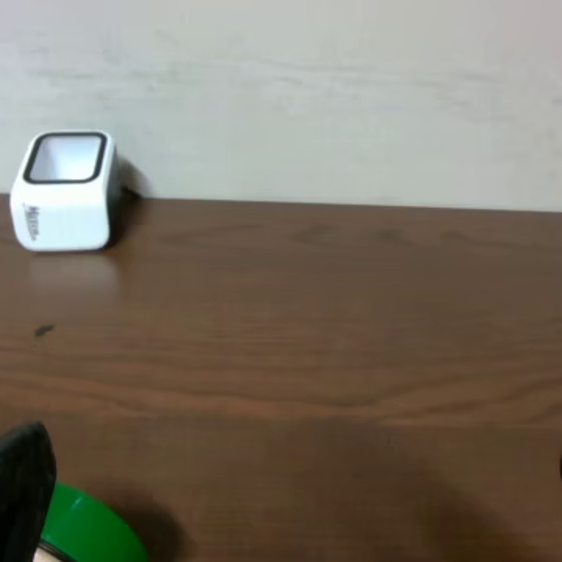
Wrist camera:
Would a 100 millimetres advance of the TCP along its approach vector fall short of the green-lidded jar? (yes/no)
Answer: No
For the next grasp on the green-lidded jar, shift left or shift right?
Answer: Pretty sure it's left.
